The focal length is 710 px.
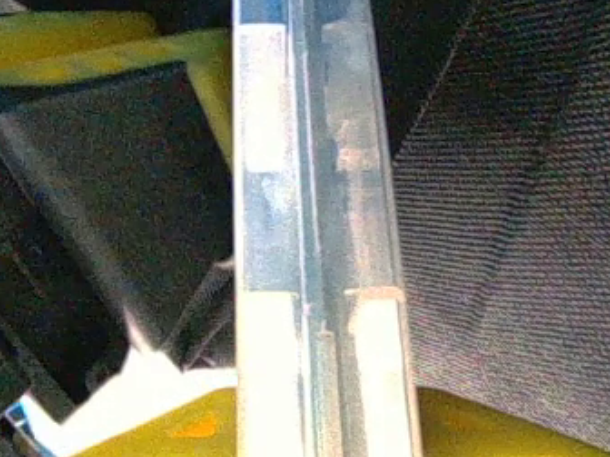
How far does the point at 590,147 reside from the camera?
0.348ft

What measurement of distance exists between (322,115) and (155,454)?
40mm

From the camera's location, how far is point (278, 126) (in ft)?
0.259

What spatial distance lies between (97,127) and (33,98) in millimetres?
12

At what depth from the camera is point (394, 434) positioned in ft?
0.223

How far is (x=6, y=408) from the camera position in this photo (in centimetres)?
11.9

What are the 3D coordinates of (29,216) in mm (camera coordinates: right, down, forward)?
(-47, -2, 124)

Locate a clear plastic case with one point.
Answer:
[309, 176]

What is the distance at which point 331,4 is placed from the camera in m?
0.086

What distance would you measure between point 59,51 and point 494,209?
0.362 feet

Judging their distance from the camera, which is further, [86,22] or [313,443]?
[86,22]

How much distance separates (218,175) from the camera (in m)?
0.146

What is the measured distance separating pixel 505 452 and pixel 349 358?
2.0cm

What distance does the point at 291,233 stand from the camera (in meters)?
0.075

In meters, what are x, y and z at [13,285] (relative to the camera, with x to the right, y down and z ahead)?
(-0.050, 0.010, 0.124)

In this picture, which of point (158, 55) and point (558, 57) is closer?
point (558, 57)

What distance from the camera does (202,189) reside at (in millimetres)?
143

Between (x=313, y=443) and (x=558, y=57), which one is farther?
(x=558, y=57)
